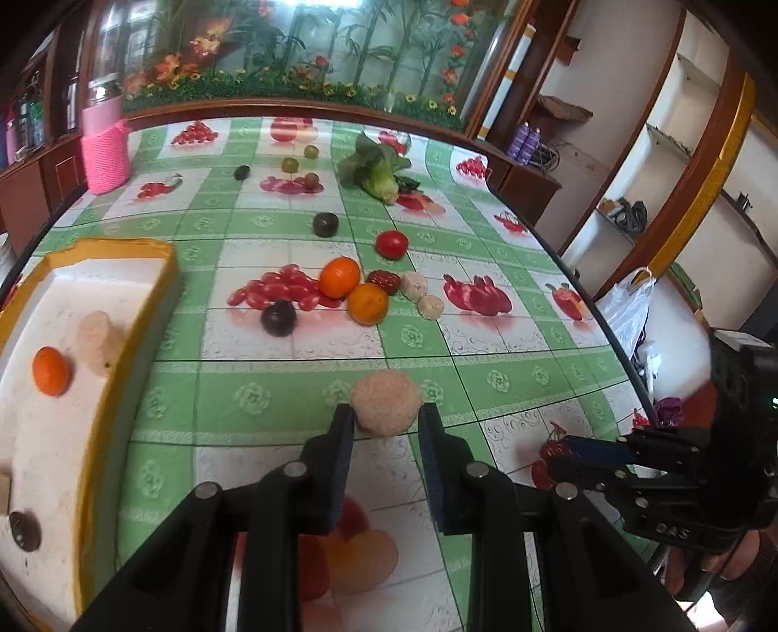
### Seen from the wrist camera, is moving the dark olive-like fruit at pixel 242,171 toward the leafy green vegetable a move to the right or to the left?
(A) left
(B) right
(B)

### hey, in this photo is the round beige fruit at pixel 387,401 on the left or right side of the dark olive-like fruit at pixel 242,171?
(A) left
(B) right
(B)

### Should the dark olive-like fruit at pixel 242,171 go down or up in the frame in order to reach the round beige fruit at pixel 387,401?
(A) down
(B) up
(A)

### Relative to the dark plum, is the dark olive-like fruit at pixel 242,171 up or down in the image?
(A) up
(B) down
(A)

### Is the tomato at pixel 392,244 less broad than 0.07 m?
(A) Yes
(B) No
(A)

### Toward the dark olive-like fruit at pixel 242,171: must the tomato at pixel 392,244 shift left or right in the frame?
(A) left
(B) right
(A)

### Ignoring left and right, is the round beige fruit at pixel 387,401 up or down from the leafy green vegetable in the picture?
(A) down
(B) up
(A)

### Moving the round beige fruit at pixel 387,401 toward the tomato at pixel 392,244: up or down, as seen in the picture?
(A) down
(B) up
(B)

